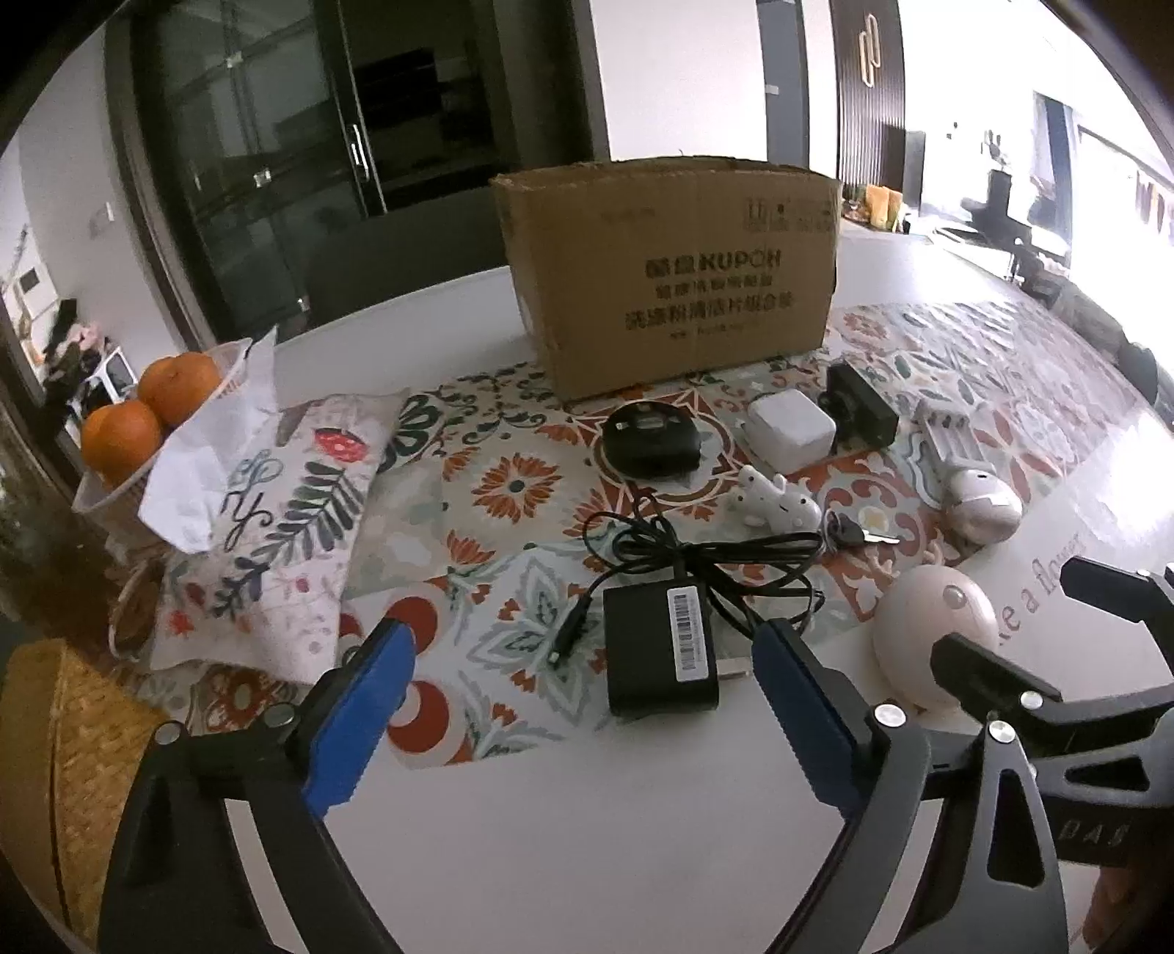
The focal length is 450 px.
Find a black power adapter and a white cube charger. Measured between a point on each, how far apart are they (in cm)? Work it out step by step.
Black power adapter: pixel (662, 667), depth ≈ 15.6 cm
White cube charger: pixel (789, 428), depth ≈ 23.4 cm
Gap across the image ≈ 13.4 cm
Depth gap = 23.4 - 15.6 = 7.8 cm
Total distance = √(gap across the image² + depth gap²) = √(13.4² + 7.8²) = 15.5 cm
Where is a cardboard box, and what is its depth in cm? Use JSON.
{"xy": [650, 269], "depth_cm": 24.8}
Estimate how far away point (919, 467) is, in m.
0.24
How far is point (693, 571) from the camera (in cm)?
19.5
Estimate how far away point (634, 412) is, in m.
0.26
